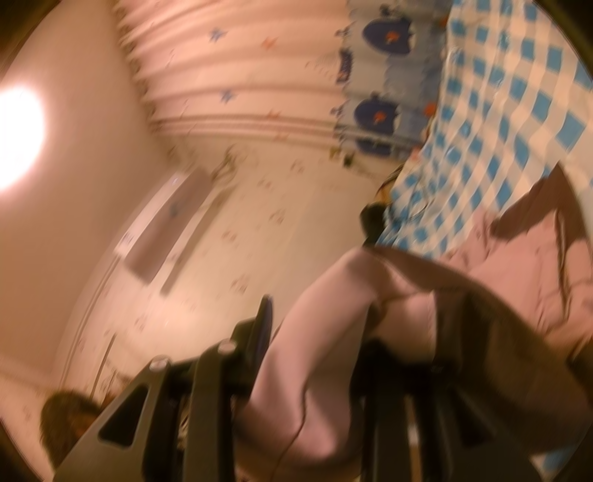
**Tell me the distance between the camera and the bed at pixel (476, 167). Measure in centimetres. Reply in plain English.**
47.2 cm or so.

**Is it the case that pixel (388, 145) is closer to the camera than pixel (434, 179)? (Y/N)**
N

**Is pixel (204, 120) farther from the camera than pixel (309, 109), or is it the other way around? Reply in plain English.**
I'd go with pixel (204, 120).

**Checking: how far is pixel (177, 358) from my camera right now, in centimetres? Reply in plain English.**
I'd say 106.1 cm.

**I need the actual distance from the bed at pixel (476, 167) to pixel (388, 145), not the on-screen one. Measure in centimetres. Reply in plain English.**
Around 72.1 cm.

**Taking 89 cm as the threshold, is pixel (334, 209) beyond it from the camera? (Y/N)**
Y

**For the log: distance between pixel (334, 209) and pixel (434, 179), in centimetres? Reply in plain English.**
The distance is about 84.6 cm.

